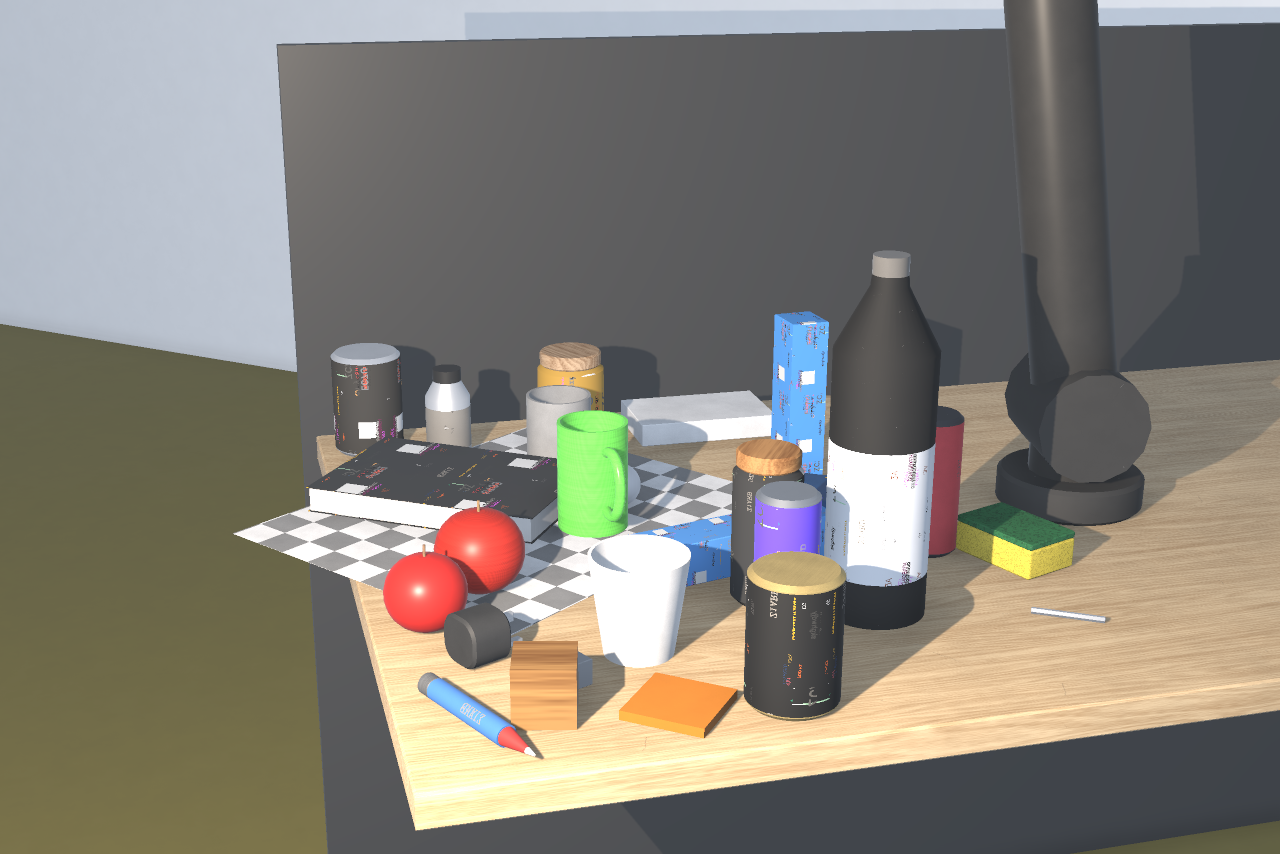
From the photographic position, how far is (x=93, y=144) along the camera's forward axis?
491.6cm

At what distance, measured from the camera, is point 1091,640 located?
1.385m

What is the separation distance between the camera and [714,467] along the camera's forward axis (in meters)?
1.780

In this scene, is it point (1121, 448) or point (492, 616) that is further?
point (1121, 448)

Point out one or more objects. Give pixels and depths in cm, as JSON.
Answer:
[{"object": "bottle", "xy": [883, 450], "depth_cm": 135.1}, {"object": "can", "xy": [794, 635], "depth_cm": 122.4}]

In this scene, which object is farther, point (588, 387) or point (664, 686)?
point (588, 387)

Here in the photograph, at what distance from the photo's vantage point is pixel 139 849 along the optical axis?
2.477 metres

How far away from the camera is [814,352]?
1.666 m

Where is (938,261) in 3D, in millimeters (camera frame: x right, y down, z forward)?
(378, -210, 2120)

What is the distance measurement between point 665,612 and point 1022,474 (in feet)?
1.663

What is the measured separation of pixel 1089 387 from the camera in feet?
5.215

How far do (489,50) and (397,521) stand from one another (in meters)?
0.587

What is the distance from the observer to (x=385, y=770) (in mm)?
2137

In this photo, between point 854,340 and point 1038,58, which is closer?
point 854,340

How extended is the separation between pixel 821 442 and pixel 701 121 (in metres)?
0.484

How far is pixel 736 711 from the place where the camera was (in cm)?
126.6

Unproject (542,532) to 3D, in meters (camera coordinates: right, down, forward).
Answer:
(-0.093, 0.101, 1.600)

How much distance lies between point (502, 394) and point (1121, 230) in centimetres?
83.6
